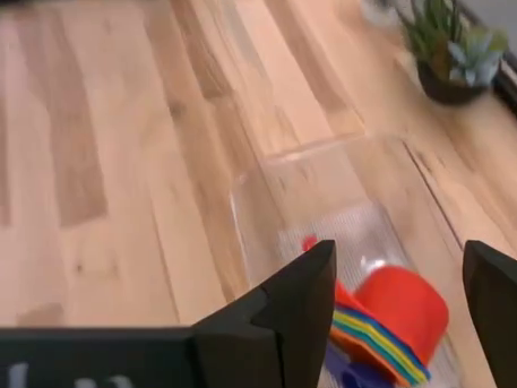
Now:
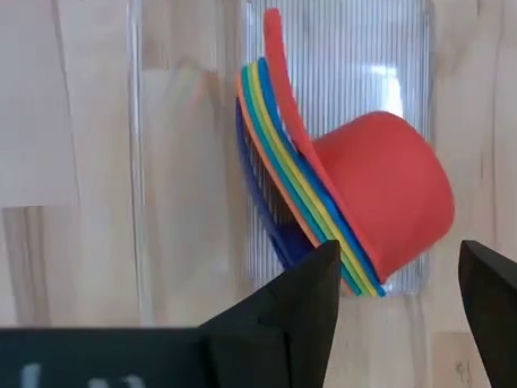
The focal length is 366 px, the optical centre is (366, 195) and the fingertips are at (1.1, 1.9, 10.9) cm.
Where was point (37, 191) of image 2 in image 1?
out of view
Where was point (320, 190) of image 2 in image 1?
[364, 318]
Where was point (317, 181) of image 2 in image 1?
[361, 315]
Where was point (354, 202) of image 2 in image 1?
[386, 316]
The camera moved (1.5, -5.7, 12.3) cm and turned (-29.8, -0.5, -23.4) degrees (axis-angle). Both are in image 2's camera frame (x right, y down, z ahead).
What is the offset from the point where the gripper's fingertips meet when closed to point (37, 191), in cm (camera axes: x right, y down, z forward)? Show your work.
Same point in image 1: out of view, so can't triangulate
Estimated depth: about 22.1 cm
Right of the camera: about -20.1 cm
Down from the camera: about -0.2 cm
From the fingertips = (right, down, depth) - fingertips = (-20.1, -0.2, 22.1) - (1.1, 1.9, 10.9) = (-21.2, -2.1, 11.2) cm
Would closing now pinch that exact spot? no
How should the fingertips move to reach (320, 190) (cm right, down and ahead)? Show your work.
Same point in image 1: (364, 318)
Lens distortion: small
With the camera's turn undone = (364, 318) rotated by (29.8, 0.5, 23.4) degrees = (358, 118)
Shift in y = 118 - 190 = -72 px
Pixels from centre = 118 - 195 = -77 px
Depth = (focal length * move down - pixels from centre * move ahead) / shift = (366 * (-5.7) - (-77) * 12.3) / (-72) = (-2086.2 - (-947.1)) / (-72) = -1139.1 / (-72) = 15.8 cm
Right of the camera = (x - centre x) * depth / focal length = (320 - 366) * 15.8 / 366 = -2.0 cm
Down from the camera = (y - centre y) * depth / focal length = (190 - 195) * 15.8 / 366 = -0.2 cm
From the fingertips = (right, down, depth) - fingertips = (-2.0, -0.2, 15.8) - (1.1, 1.9, 10.9) = (-3.1, -2.1, 4.9) cm
Would closing now pinch that exact spot? no
